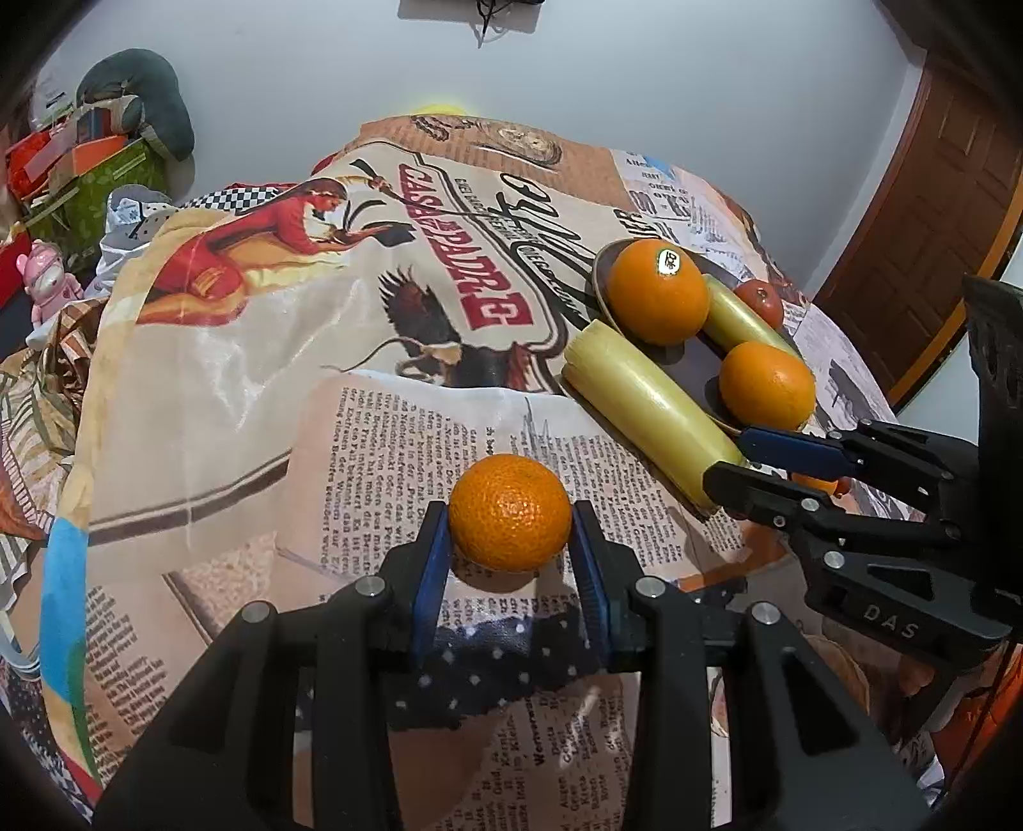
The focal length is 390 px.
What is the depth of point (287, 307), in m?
0.175
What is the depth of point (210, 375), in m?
0.150
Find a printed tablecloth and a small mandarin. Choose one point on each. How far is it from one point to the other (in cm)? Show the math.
Printed tablecloth: pixel (256, 358), depth ≈ 16.2 cm
Small mandarin: pixel (510, 512), depth ≈ 9.9 cm
Offset across the image ≈ 13.5 cm
Depth offset = 16.2 − 9.9 = 6.3 cm
Distance = √(offset across the image² + depth offset²) = √(13.5² + 6.3²) = 14.9 cm
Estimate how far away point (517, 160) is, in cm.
40.8
